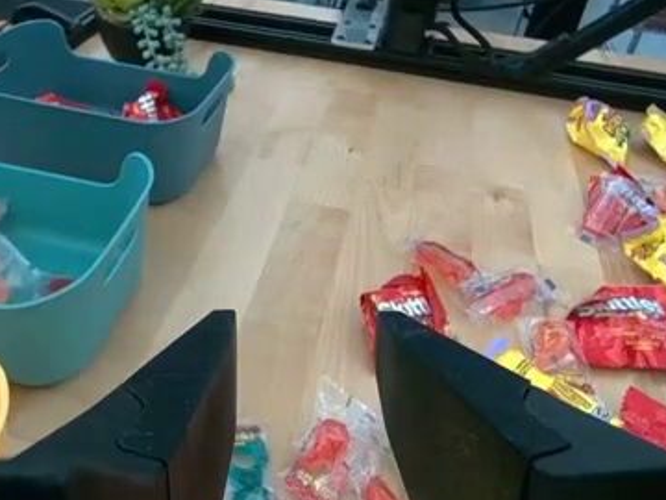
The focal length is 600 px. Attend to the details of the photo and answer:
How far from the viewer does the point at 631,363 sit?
0.38m

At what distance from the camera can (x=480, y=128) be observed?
0.60 meters

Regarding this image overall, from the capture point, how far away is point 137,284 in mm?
370

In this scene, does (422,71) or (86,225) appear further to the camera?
(422,71)

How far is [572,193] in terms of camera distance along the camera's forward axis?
1.752 feet

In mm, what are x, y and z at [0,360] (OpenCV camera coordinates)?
(-166, 56, 284)

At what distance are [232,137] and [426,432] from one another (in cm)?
48.1

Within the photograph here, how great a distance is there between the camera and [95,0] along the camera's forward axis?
1.891 feet

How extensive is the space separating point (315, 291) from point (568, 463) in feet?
1.13

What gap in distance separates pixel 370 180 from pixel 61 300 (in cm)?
30.3

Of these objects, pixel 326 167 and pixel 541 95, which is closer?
pixel 326 167

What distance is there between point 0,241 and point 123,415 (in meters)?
0.36

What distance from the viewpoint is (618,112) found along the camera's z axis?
67.0cm

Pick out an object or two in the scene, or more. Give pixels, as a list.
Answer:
- darker teal bin (82,99)

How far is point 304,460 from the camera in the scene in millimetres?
302

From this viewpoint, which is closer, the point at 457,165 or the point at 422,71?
the point at 457,165

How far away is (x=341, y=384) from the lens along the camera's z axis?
34.5cm

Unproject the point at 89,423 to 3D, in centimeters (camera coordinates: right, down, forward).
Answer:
(-2.6, 1.9, 6.3)
